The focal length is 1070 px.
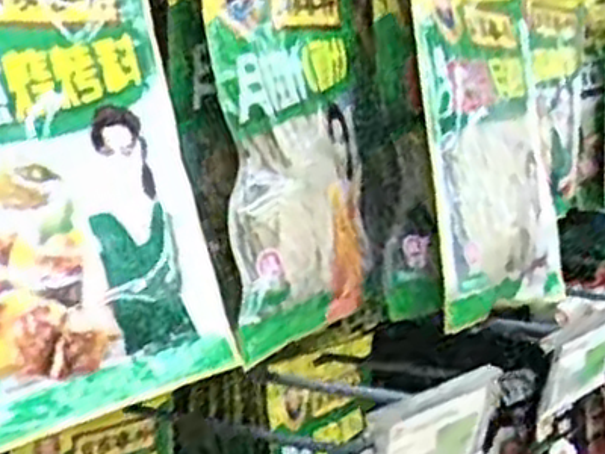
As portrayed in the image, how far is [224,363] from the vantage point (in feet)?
1.398

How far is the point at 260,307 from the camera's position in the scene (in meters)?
0.492

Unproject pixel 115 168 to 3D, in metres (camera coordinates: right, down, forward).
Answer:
(-0.071, -0.022, 0.404)

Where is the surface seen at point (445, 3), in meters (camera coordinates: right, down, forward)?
(0.078, -0.122, 0.593)

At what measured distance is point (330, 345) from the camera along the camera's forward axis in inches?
28.06

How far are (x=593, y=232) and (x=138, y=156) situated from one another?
0.547 m

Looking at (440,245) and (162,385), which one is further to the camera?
(440,245)

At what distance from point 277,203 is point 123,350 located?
0.422 ft

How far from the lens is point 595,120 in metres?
0.839

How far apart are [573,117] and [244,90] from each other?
0.402 meters

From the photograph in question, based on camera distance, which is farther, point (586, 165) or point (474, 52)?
point (586, 165)

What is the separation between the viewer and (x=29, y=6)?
1.290 feet

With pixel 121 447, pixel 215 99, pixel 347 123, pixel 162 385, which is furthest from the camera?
pixel 121 447

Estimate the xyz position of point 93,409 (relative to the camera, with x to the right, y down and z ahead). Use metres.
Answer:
(-0.075, 0.066, 0.382)

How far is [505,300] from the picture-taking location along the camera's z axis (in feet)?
2.062

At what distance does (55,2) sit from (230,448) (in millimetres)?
363

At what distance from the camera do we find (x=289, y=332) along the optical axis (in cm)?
50.7

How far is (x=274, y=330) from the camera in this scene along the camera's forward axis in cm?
50.0

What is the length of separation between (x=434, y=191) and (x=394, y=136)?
0.037 m

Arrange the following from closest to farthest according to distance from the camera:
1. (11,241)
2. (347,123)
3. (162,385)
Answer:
1. (11,241)
2. (162,385)
3. (347,123)

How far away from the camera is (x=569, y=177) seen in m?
0.824

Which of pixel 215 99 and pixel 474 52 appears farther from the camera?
pixel 474 52

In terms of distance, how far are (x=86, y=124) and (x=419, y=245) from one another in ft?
0.764
